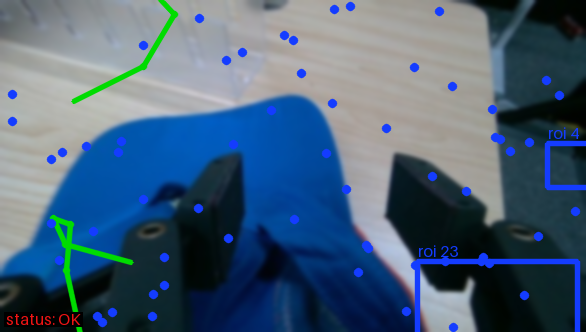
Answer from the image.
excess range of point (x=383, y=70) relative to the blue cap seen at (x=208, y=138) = 59 millimeters
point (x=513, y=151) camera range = 937 millimeters
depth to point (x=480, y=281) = 69 millimeters
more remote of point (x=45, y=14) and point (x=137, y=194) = Point (x=45, y=14)
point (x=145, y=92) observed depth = 250 millimeters
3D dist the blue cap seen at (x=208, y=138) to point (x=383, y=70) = 173 millimeters
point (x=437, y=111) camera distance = 252 millimeters
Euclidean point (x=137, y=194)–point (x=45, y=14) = 183 millimeters
